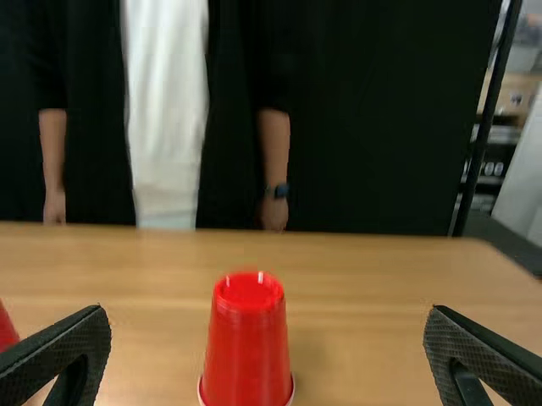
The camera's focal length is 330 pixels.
please estimate depth for point (273, 48)
I need it in mm. Reply in plain English.
That's 687 mm.
What's the spatial distance between point (69, 359) and point (455, 183)? I need it in mm. Reply in plain English.
It comes to 1029 mm.
Does point (69, 359) or point (455, 183) sit farther from the camera? Reply in plain English.
Point (455, 183) is more distant.
is the camera less than 1000 mm away from point (65, 288)
yes
Point (463, 162) vs point (118, 317): is the first one nearer the camera?
no
